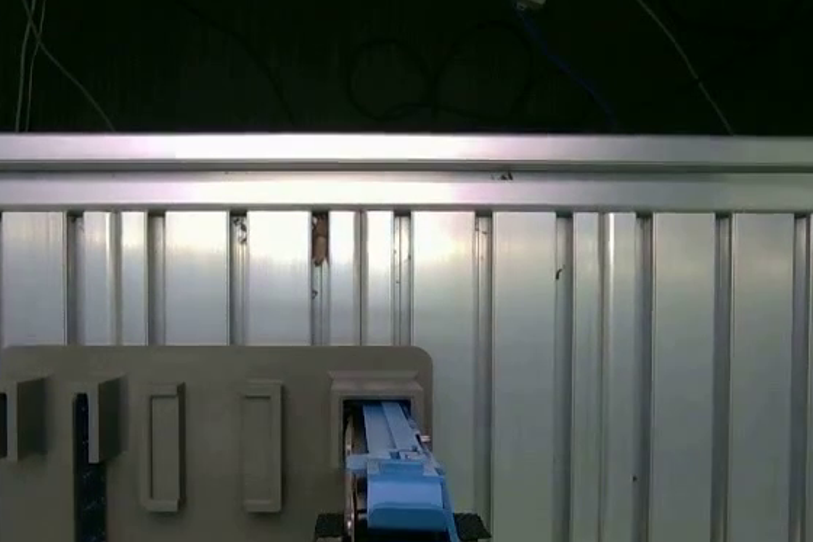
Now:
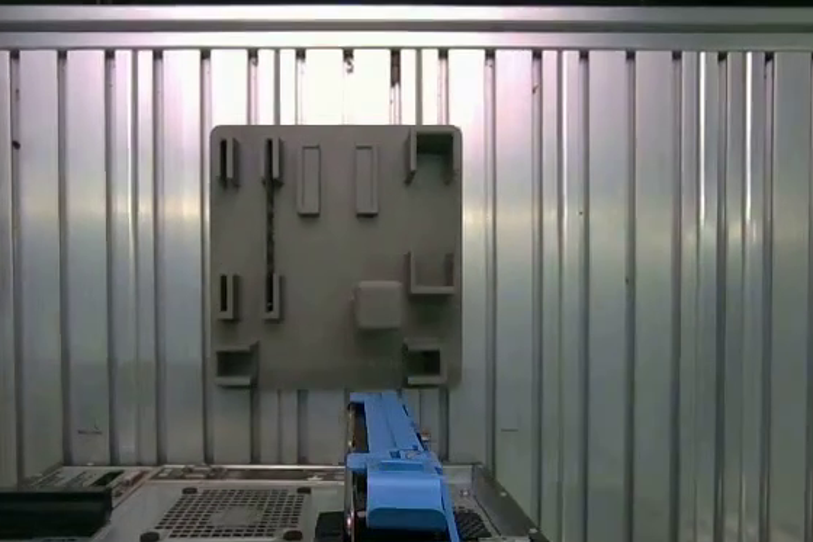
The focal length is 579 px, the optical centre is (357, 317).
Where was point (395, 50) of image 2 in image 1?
[319, 211]
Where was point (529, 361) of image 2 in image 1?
out of view
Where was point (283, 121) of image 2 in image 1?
[127, 331]
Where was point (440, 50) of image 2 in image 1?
[397, 211]
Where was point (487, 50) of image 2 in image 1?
[478, 211]
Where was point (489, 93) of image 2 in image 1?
[482, 282]
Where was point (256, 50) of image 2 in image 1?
[80, 211]
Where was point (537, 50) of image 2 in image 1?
[564, 211]
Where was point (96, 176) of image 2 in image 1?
out of view
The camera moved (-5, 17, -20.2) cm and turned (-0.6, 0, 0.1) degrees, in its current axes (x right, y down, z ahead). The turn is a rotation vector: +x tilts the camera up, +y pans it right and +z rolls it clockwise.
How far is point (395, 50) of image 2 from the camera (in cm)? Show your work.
Same point in image 1: (319, 211)
Lens distortion: small
With the camera's turn undone = (319, 211) rotated by (0.6, 0, -0.1) degrees = (319, 205)
Parallax in y = 205 − 50 = 155 px
Pixels from centre = 205 − 317 = -112 px
Depth = (focal length × move down − pixels from centre × move ahead) / parallax = (579 × 17 − (-112) × (-20.2)) / 155 = (9843 − 2262.4) / 155 = 7580.6 / 155 = 48.9 cm
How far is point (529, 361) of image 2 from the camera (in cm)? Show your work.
Same point in image 1: out of view, so can't triangulate
Estimated depth ≈ 48.9 cm
